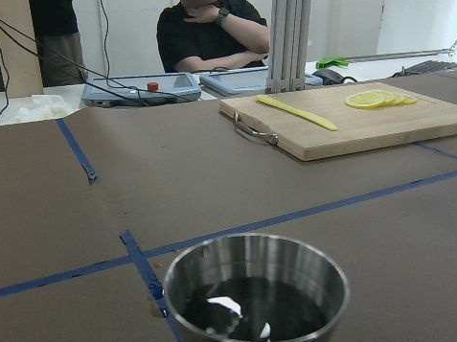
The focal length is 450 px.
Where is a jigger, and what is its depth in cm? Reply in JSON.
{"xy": [257, 300], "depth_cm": 19.7}
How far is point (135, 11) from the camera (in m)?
2.492
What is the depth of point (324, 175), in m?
0.487
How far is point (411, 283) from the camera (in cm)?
31.9
